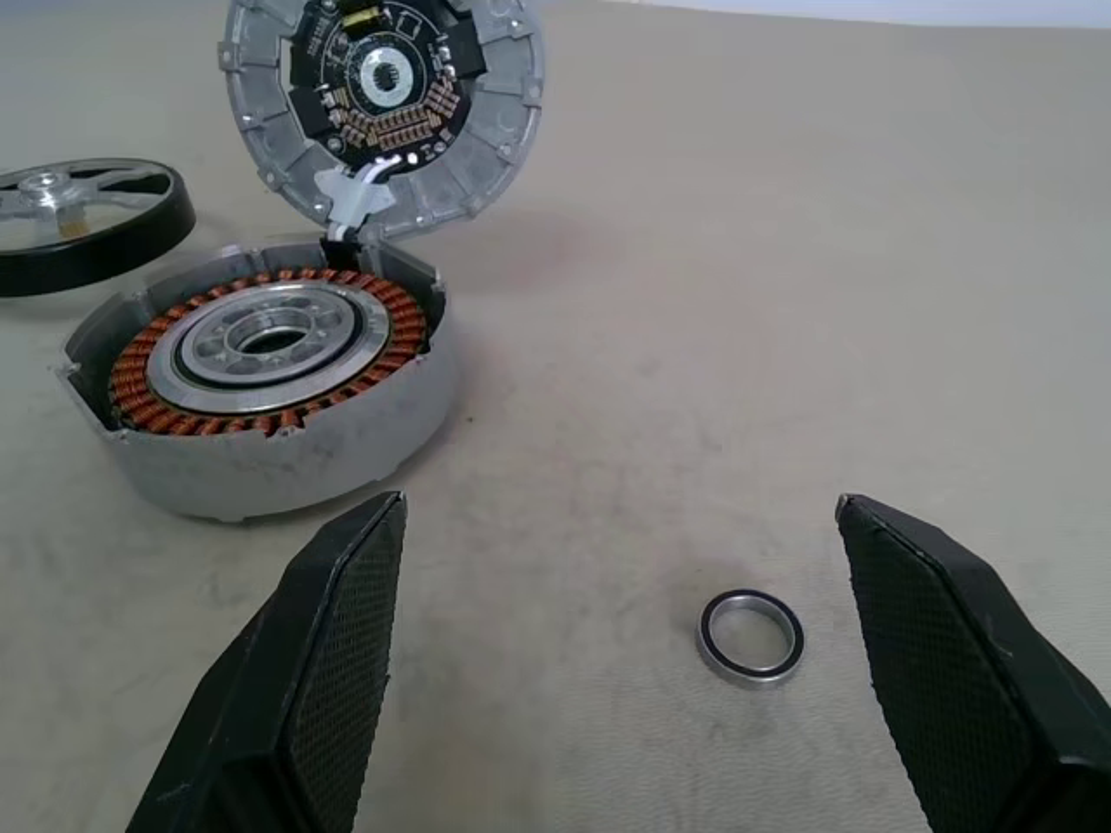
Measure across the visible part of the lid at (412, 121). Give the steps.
Actual size ≈ 8.5 cm
Opposite edges: (238, 121), (537, 121)
Size in pixels = 537 − 238 = 299 px
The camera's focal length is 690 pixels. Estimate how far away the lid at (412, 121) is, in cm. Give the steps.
Distance from the camera = focal length × actual size / size in pixels = 690 × 8.5 / 299 = 19.6 cm
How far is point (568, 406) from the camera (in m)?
0.18
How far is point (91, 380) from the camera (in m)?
0.16
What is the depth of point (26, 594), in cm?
13.9
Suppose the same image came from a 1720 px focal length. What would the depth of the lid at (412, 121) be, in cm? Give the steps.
Distance from the camera = focal length × actual size / size in pixels = 1720 × 8.5 / 299 = 48.9 cm
